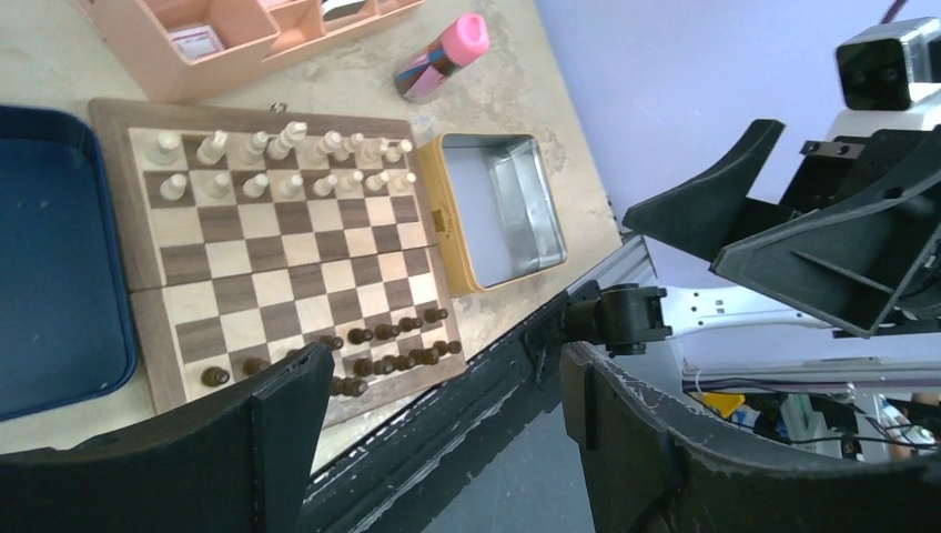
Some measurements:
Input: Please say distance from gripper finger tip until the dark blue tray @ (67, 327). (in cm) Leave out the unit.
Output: 32.6
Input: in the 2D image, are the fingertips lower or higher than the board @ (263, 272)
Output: lower
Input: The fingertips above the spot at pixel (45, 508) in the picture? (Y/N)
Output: Y
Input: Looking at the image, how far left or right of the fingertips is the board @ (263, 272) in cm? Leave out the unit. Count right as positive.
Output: -17.2
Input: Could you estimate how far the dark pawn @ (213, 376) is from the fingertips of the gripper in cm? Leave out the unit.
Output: 27.7
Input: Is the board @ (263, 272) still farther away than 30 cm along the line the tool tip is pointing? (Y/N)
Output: N
